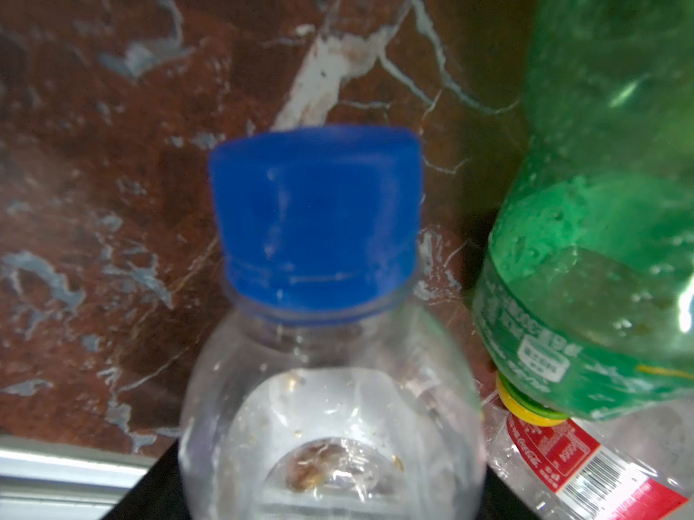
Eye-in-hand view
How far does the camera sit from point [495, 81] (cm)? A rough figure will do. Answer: 8 centimeters, roughly.
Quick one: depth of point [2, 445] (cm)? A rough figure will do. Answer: I'd estimate 7 centimeters.
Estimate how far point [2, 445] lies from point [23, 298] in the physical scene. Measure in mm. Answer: About 46 millimeters.
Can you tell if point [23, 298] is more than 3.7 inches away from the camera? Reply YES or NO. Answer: NO.
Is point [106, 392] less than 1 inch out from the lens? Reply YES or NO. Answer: NO.
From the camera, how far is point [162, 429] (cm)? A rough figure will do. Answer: Point [162, 429] sits about 9 centimeters away.
